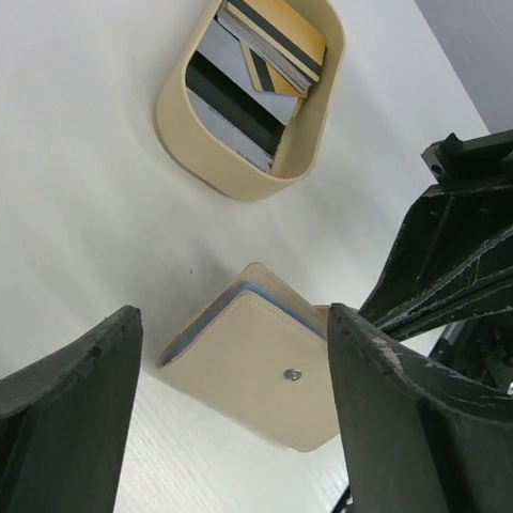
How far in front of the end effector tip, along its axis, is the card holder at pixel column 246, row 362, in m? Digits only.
0.025

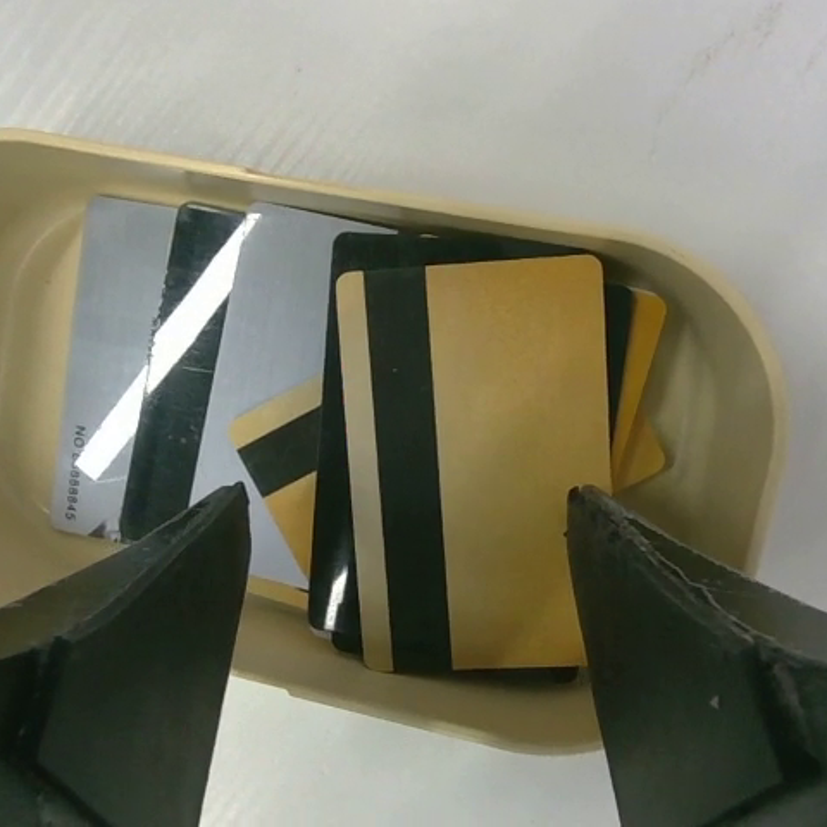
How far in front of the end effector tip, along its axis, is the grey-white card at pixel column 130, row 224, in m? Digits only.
0.067

